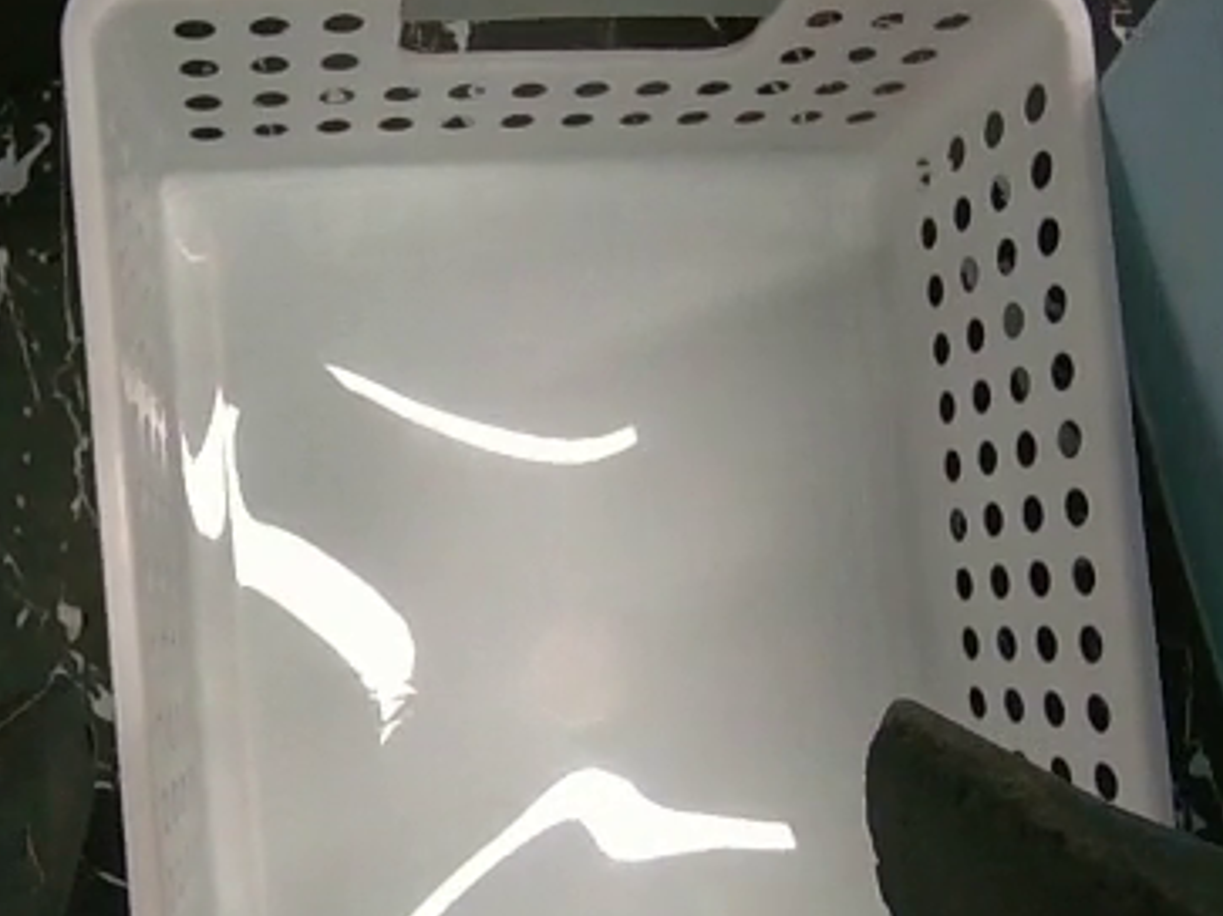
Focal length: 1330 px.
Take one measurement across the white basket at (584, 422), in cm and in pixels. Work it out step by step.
Real span ≈ 20.3 cm
Opposite edges: (118, 689), (1146, 607)
Span in pixels = √((1146 - 118)² + (689 - 607)²) = 1031 px
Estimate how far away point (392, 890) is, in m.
0.324
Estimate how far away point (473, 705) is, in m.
0.329
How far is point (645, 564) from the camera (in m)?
0.338
